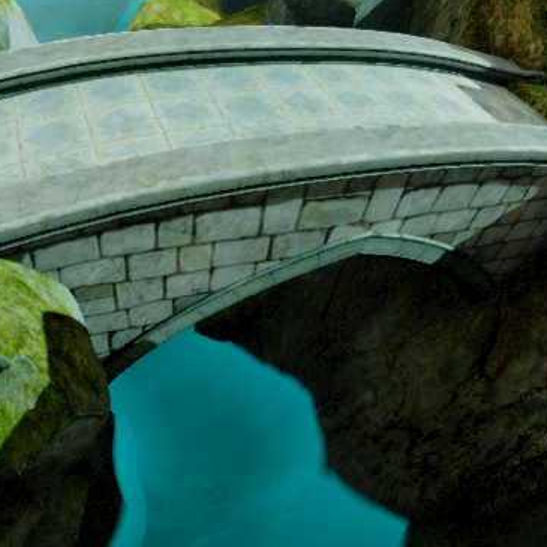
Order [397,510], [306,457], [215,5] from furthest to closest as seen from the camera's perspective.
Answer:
[215,5]
[306,457]
[397,510]

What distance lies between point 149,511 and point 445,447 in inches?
314

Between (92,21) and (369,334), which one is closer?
(369,334)

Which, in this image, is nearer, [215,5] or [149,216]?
[149,216]

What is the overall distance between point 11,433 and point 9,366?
0.71 meters

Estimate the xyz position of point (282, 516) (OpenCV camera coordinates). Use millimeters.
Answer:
(233, 6380, 11895)

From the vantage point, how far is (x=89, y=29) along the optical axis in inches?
1653

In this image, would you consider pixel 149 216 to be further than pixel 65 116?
No

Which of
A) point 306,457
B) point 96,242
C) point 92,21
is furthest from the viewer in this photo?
point 92,21

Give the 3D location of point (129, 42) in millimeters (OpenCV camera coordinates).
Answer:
(-2158, -3380, 7544)

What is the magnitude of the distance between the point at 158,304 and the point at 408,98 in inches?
212

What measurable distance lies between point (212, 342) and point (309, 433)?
13.1 feet

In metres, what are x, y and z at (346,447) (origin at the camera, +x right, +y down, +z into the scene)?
(1.86, 4.46, 11.83)

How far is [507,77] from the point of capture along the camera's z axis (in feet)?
34.7

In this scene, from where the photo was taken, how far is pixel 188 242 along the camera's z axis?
20.3ft

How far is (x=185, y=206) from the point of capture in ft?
19.0

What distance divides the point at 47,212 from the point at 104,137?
1861mm

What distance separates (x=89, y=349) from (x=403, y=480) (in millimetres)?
8777

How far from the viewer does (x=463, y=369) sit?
10749 millimetres

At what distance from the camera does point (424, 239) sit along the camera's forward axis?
8.13 meters

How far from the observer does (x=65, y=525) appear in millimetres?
5411

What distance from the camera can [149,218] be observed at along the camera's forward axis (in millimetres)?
5712

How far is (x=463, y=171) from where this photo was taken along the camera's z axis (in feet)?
24.0
